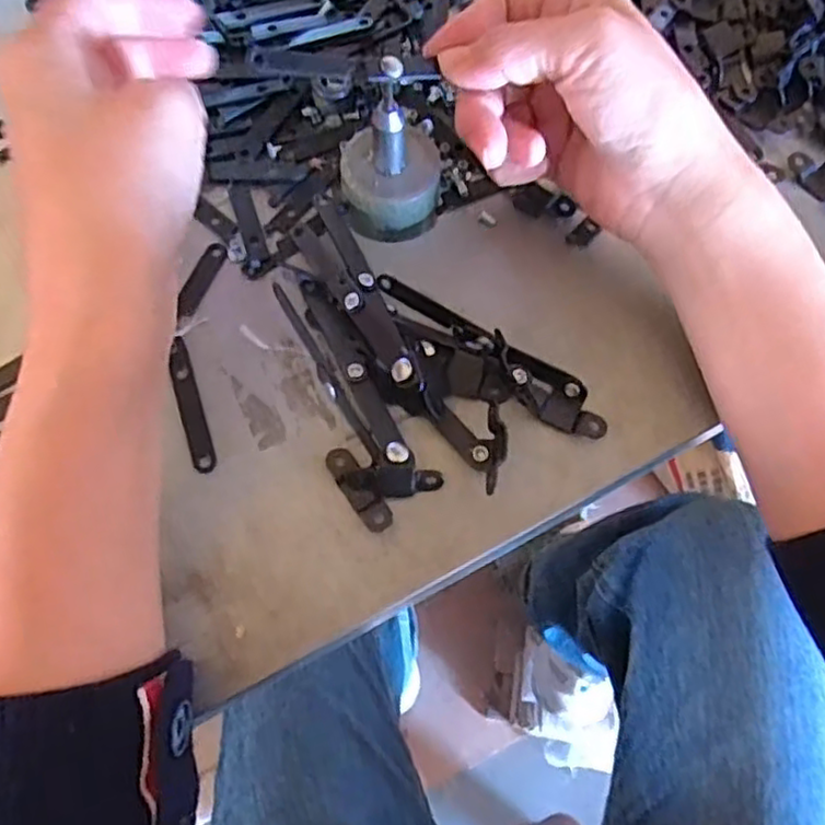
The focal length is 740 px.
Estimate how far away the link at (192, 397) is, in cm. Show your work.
Edge pixels: (175, 337), (210, 472)
Real size ≈ 5.2 cm
Size in pixels = sqrt((210 - 175)^2 + (472 - 337)^2) = 139 px
Depth = focal length * real size / size in pixels = 740 * 5.2 / 139 = 27.7 cm
